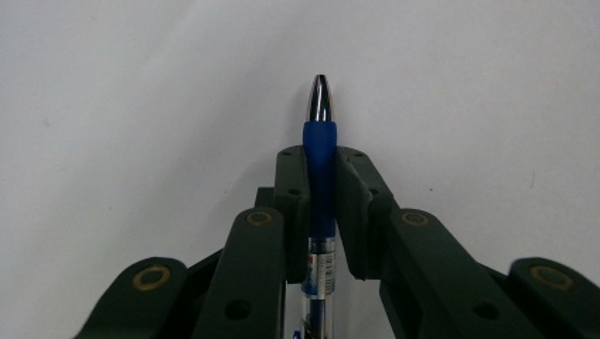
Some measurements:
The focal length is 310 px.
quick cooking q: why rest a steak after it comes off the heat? Resting helps the meat hold on to its juices when you cut it.
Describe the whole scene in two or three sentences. The view looks down past a dark gripper whose two fingers are closed around a pen. The pen has a blue grip, a shiny metal tip pointing away from the camera and a clear barrel with a label. The background is a plain, pale surface with a few tiny specks.
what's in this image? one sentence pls A dark two-finger gripper is holding a blue pen with a silver tip over a plain white surface.
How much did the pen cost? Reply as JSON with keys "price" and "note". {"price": null, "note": "can't tell the price from the photo"}
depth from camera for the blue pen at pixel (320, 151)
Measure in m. Roughly 0.096 meters.
